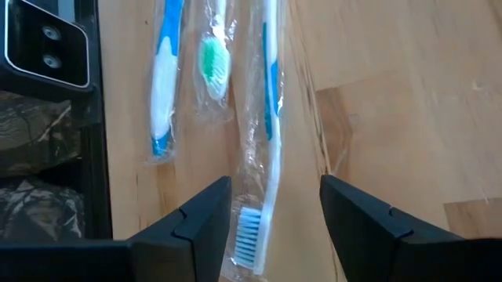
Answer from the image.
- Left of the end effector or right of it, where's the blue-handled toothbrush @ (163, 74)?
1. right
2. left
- 2. left
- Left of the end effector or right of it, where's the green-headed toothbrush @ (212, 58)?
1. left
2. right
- 1. left
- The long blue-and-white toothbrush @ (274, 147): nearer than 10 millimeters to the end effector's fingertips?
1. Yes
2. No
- 2. No
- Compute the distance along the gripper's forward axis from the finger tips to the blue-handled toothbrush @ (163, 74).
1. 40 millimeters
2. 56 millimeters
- 2. 56 millimeters
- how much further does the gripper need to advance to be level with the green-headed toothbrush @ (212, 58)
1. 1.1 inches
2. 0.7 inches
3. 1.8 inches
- 3. 1.8 inches
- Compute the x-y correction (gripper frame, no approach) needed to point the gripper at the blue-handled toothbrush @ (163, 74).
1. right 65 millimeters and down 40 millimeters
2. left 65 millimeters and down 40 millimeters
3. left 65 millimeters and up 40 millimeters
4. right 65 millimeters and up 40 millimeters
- 3. left 65 millimeters and up 40 millimeters
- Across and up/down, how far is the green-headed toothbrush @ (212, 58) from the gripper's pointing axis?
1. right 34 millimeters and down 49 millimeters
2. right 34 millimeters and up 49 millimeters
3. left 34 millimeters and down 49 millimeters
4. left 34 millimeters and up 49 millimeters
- 4. left 34 millimeters and up 49 millimeters
